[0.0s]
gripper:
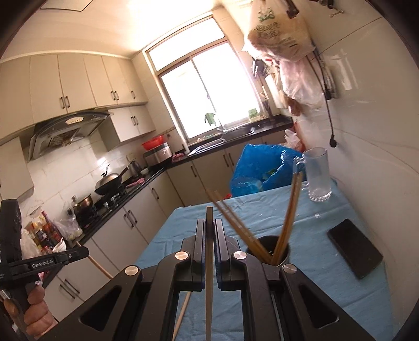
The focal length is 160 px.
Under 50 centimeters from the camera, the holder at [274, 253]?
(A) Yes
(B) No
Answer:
(A) Yes
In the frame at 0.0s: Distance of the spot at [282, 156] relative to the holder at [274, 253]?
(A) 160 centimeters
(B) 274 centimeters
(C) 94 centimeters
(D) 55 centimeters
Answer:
(D) 55 centimeters
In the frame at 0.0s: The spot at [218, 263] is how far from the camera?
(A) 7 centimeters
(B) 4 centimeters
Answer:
(A) 7 centimeters
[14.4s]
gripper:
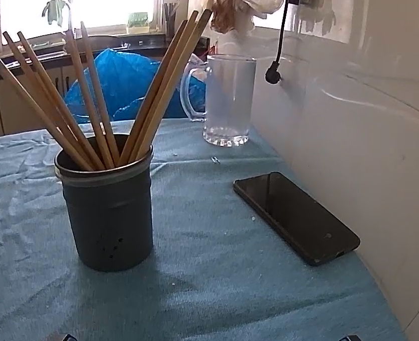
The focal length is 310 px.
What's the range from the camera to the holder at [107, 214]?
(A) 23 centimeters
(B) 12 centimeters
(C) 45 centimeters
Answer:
(A) 23 centimeters
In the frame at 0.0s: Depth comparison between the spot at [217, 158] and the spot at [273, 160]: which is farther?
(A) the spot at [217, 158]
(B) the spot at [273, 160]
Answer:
(A) the spot at [217, 158]
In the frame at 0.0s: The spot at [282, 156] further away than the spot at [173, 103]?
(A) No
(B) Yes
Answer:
(A) No
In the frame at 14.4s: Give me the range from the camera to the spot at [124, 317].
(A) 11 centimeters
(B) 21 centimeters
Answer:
(B) 21 centimeters
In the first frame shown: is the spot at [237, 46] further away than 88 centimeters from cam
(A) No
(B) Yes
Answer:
(B) Yes
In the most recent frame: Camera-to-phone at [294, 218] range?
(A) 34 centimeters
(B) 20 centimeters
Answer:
(A) 34 centimeters
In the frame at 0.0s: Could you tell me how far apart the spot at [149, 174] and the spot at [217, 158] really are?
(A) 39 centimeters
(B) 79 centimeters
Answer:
(B) 79 centimeters
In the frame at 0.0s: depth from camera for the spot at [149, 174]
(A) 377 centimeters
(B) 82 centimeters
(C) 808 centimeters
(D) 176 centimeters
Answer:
(D) 176 centimeters
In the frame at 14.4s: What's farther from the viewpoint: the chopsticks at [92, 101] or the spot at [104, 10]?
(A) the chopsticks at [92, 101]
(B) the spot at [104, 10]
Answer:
(B) the spot at [104, 10]
